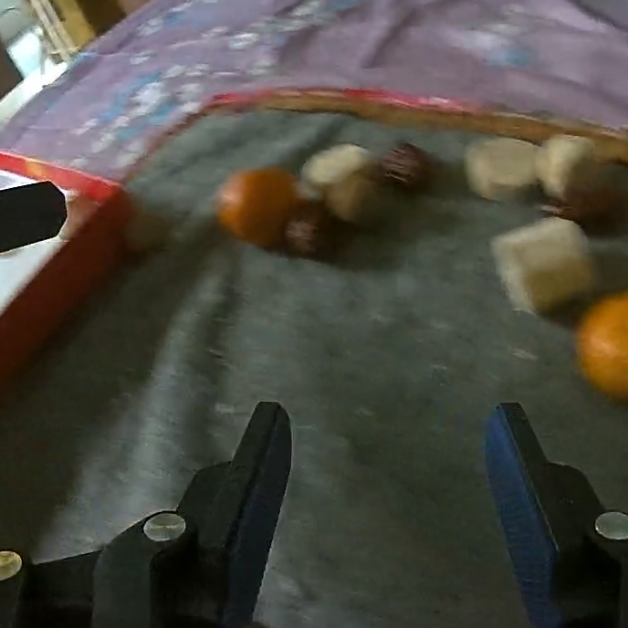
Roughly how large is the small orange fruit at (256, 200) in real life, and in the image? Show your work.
Actual span ≈ 3.3 cm
Endpoints: (240, 239), (271, 167)
Span in pixels = √((271 − 240)² + (239 − 167)²) = 78 px
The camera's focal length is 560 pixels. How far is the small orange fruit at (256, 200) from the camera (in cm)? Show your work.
Depth = focal length × actual span ÷ span in pixels = 560 × 3.3 ÷ 78 = 23.7 cm
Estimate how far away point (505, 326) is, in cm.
19.0
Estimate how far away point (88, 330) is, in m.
0.234
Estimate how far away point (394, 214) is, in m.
0.236
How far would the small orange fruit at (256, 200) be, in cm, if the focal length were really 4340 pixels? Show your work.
Depth = focal length × actual span ÷ span in pixels = 4340 × 3.3 ÷ 78 = 183.6 cm
